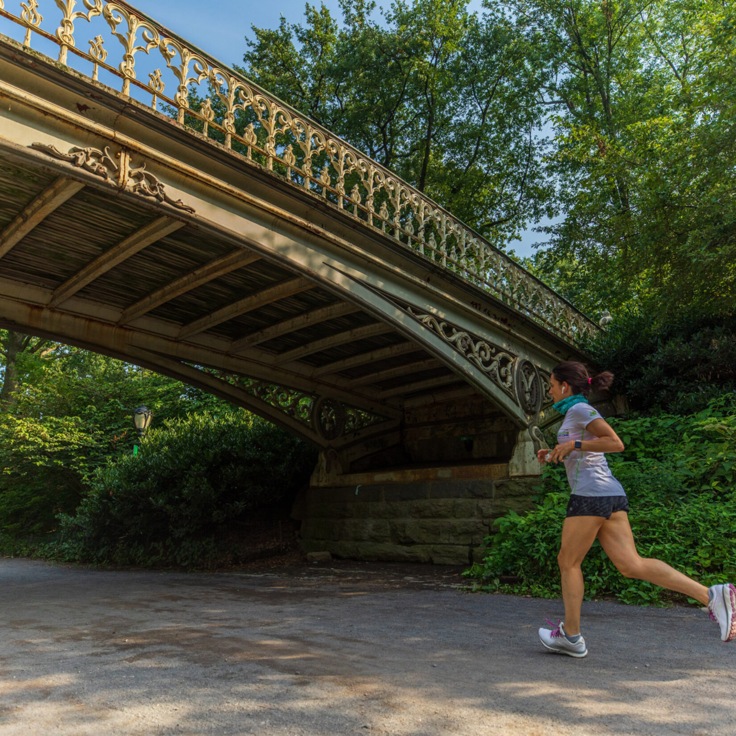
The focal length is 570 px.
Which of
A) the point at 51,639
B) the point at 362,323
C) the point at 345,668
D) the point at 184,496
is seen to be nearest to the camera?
the point at 345,668

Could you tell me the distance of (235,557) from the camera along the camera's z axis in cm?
1015

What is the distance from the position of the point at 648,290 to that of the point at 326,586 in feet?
28.9

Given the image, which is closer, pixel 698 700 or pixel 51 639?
pixel 698 700

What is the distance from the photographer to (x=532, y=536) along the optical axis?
6.70 meters

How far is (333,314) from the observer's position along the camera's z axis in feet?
24.5

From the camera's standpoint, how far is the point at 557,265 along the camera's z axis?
2177 cm

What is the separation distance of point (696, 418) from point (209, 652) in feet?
24.2

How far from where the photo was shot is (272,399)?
963cm

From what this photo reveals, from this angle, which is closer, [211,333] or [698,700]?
[698,700]

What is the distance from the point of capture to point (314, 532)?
1078 cm

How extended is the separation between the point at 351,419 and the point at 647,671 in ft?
26.5

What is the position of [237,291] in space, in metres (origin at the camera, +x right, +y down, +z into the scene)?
(-1.63, -0.96, 7.13)

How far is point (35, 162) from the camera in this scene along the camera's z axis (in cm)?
433

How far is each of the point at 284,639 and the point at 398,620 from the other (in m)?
1.16

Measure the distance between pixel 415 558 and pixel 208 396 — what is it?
10.0 meters

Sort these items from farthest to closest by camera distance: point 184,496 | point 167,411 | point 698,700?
point 167,411, point 184,496, point 698,700

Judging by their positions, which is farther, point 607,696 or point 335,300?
point 335,300

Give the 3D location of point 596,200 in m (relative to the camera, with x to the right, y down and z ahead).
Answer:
(5.12, -3.76, 12.84)

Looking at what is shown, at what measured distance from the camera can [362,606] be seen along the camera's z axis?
5410mm

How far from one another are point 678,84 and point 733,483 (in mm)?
16199

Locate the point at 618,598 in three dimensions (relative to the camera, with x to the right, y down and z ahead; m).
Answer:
(2.41, 2.22, 5.52)

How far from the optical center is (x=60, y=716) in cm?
232
